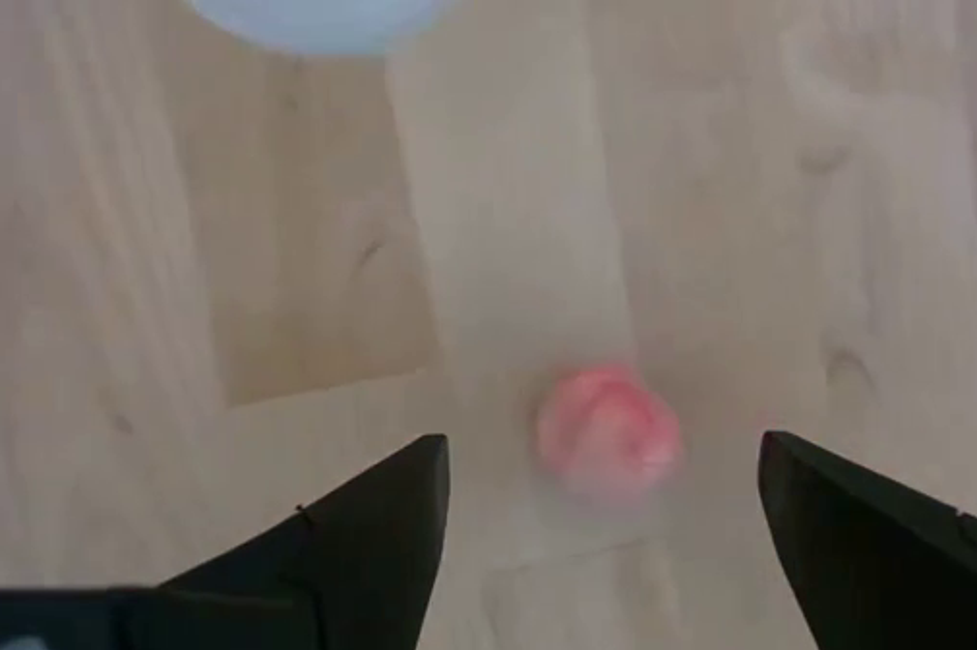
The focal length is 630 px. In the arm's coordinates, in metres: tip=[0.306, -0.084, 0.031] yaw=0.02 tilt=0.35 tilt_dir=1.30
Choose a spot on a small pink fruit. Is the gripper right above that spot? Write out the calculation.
Small pink fruit: pixel (606, 428)
Spot straight below the gripper: (579, 435)
Offset right in the image ≈ 0.006 m
Offset up in the image ≈ 0.001 m
Image right, in the arm's axes = (cos(yaw), sin(yaw)) = (cos(0.02), sin(0.02)) = (1.000, 0.020)
Image up, in the arm's axes = (-sin(yaw), cos(yaw)) = (-0.020, 1.000)
Move = offset right × image right + offset up × image up = 0.006 × (1.000, 0.020) + 0.001 × (-0.020, 1.000) = (0.006, 0.001) m
Goal = tip + move = (0.306, -0.084) + (0.006, 0.001) = (0.312, -0.083) m
Distance to move = √(0.006² + 0.001²) = 0.006 m
Lined up (within 0.02 m)? 0.006 < 0.02, so yes
